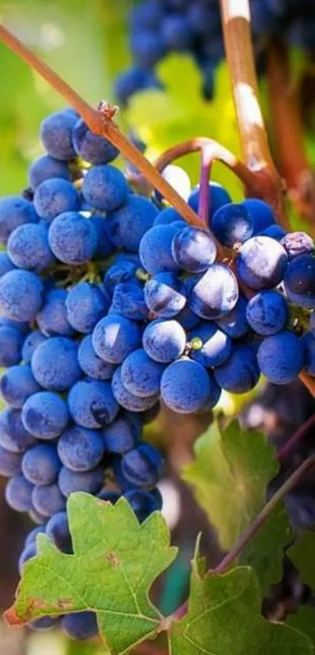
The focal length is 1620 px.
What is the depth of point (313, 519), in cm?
46.3
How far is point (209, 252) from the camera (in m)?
0.392
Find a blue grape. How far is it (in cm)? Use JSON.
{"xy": [131, 222], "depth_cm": 41.9}
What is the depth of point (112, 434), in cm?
43.0
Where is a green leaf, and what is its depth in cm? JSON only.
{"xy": [239, 494], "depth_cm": 46.1}
